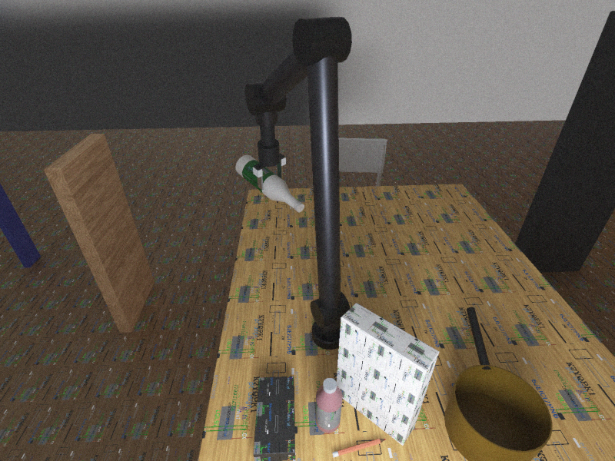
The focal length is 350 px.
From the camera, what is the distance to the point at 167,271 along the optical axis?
2.453 m

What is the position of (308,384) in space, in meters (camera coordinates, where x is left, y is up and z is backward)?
(-0.003, -0.416, -0.957)

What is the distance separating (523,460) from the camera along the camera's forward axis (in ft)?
2.417

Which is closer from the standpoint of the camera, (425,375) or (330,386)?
(425,375)

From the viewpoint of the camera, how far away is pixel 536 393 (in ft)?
2.674

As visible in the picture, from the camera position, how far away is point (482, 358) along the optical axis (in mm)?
888

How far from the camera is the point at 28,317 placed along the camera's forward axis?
6.949 ft

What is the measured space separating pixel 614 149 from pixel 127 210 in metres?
2.707

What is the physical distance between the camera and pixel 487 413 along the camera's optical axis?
2.907 feet

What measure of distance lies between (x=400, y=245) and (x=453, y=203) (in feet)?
1.539

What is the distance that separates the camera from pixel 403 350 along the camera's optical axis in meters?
0.698

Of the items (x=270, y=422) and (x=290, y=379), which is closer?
(x=270, y=422)

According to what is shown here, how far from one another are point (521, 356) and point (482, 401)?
8.63 inches

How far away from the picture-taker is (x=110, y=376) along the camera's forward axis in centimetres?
179.8

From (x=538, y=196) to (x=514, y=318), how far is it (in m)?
1.360

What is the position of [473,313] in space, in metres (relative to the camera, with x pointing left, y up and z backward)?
(-0.458, -0.228, -0.976)
